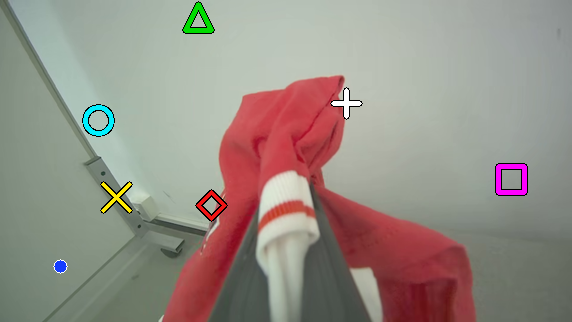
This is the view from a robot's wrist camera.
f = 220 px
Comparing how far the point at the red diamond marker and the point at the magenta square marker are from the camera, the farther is the point at the red diamond marker.
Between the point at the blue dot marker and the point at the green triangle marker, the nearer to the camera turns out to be the point at the green triangle marker.
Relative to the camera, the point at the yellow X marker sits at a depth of 66.6cm.
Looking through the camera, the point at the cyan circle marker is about 62.4cm away.
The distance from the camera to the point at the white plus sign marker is 38.7cm.
